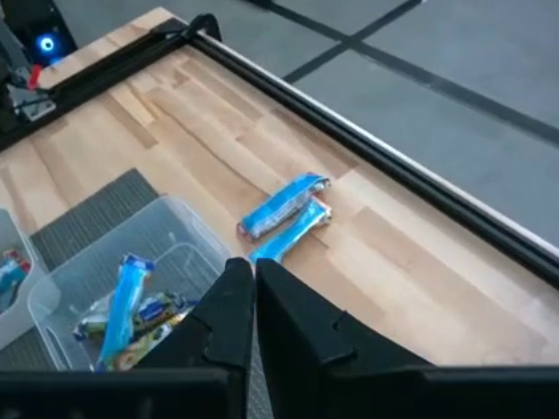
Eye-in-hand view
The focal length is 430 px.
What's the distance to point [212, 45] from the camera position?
79.2 cm
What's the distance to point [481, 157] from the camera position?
169.7 cm
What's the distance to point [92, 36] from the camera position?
260.6 cm
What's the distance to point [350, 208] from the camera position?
55.2 cm
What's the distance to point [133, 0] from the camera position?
286.0 cm
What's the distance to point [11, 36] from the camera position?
155.3 cm
